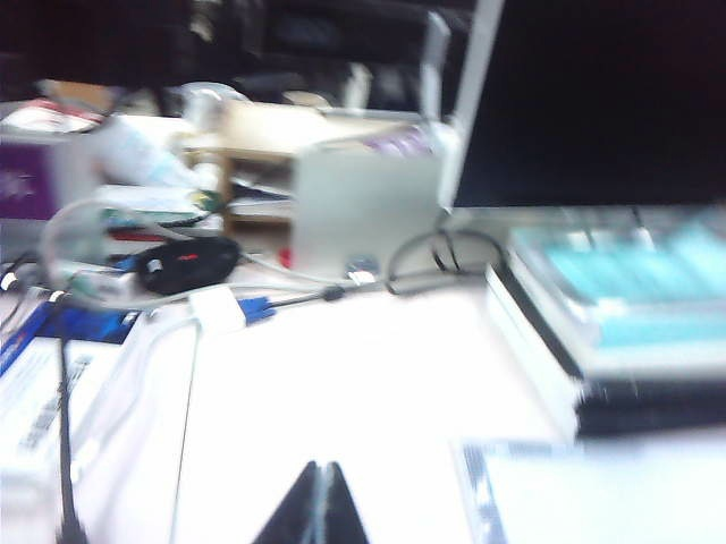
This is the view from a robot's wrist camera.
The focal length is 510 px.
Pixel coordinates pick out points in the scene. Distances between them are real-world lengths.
dist the point at (x=649, y=290) to the point at (x=388, y=466) - 29.9 cm
the point at (x=388, y=466) camera distance - 40.6 cm
closer one (the point at (x=607, y=166), the point at (x=61, y=194)) - the point at (x=607, y=166)
depth reading for the point at (x=533, y=162) - 40.2 cm
shallower of the point at (x=491, y=374) and the point at (x=658, y=101) - the point at (x=658, y=101)
